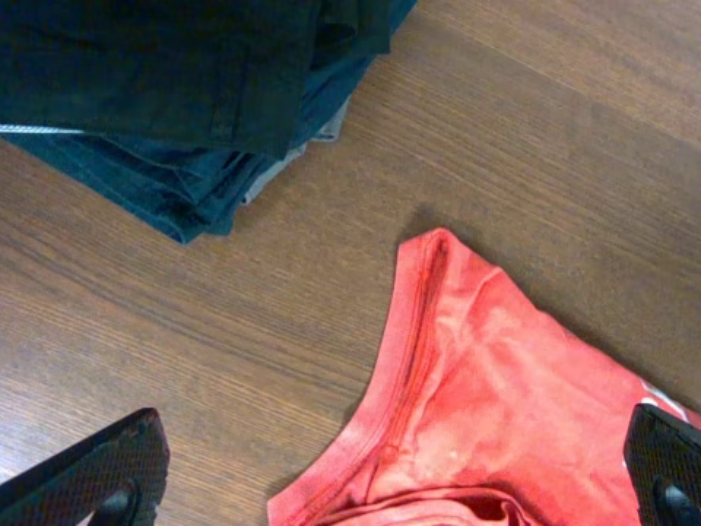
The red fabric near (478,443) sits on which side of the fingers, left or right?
right
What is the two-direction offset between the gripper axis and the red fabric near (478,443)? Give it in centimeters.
right by 5.0 cm, then down by 16.1 cm
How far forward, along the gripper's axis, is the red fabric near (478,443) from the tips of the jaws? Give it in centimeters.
14.9 cm
